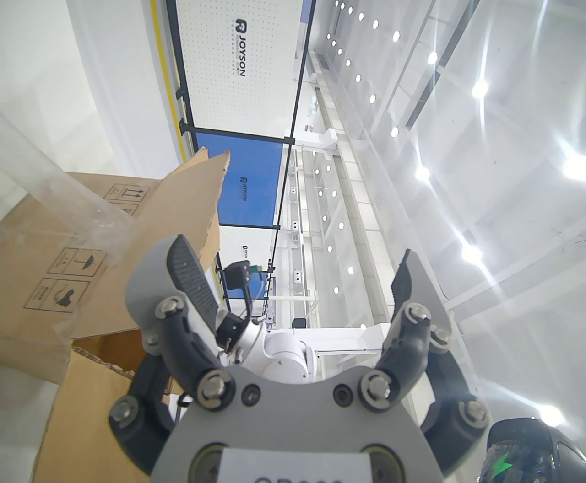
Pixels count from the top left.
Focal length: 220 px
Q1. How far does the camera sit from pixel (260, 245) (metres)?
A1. 3.869

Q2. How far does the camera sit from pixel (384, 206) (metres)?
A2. 7.098

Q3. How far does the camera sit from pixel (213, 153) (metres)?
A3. 2.487

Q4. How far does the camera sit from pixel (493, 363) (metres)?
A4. 3.857

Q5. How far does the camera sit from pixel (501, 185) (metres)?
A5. 3.779

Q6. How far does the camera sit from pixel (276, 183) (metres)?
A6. 2.863

